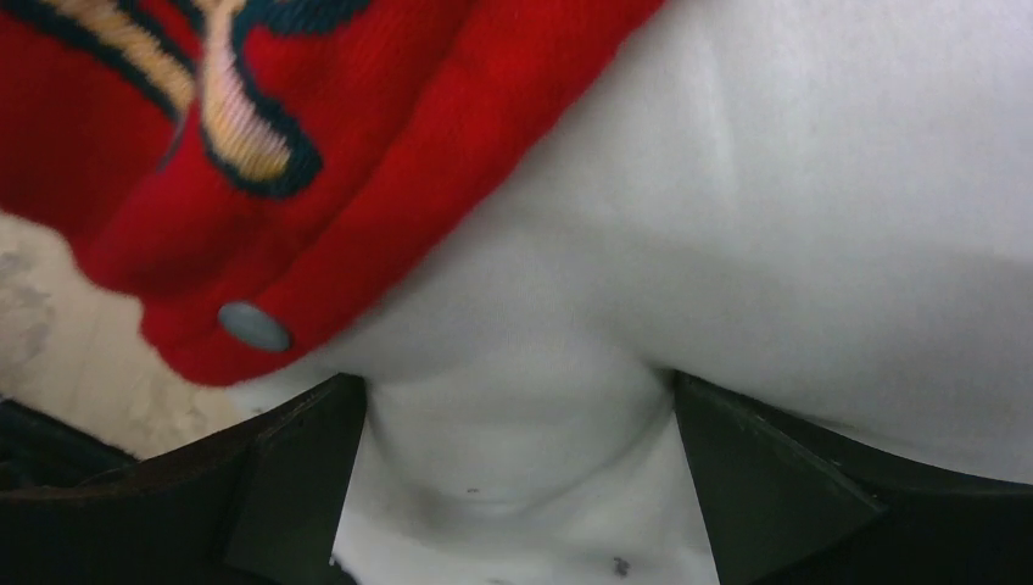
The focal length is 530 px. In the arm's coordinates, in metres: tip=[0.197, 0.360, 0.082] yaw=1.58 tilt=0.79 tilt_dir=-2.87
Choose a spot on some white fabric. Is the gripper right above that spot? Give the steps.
White fabric: at (754, 230)
Spot straight below the gripper: (519, 393)
Error right in the image ~ 0.055 m
Error up in the image ~ 0.041 m
Image right, in the arm's axes = (cos(yaw), sin(yaw)) = (cos(1.58), sin(1.58)) = (-0.009, 1.000)
Image up, in the arm's axes = (-sin(yaw), cos(yaw)) = (-1.000, -0.009)
Move = error right * image right + error up * image up = 0.055 * (-0.009, 1.000) + 0.041 * (-1.000, -0.009) = (-0.041, 0.055) m
New position = tip + move = (0.197, 0.360) + (-0.041, 0.055) = (0.156, 0.415) m
Distance to move = sqrt((-0.041)**2 + 0.055**2) = 0.069 m
Lined up (within 0.02 m)? 0.069 >= 0.02, so no
